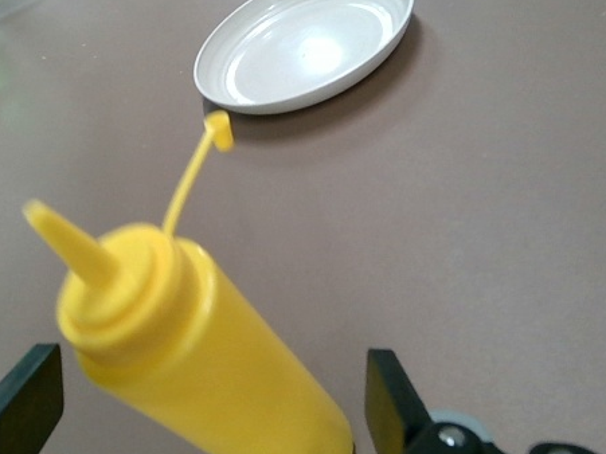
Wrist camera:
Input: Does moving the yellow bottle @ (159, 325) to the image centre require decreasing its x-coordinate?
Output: no
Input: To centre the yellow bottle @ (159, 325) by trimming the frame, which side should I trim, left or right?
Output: right
